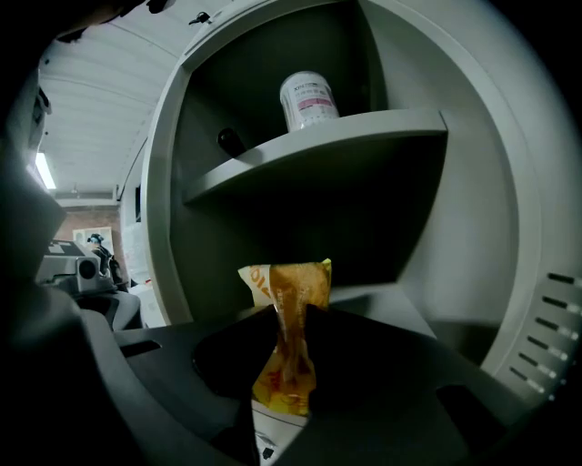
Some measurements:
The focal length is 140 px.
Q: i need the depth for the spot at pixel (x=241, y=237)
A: 25.0 cm
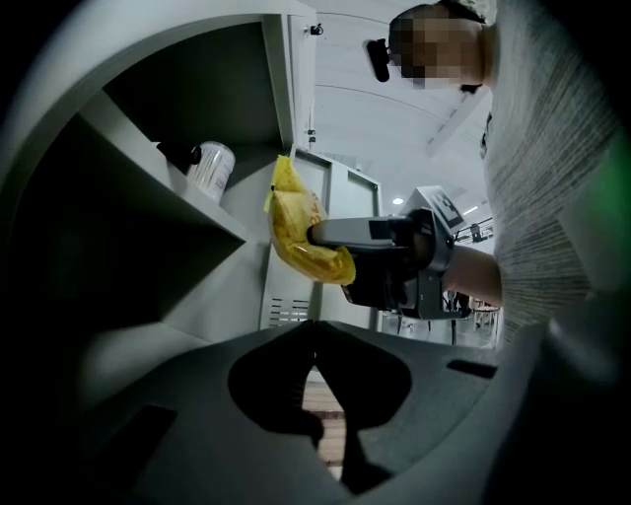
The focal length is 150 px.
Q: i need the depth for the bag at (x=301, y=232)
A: 12.4 cm
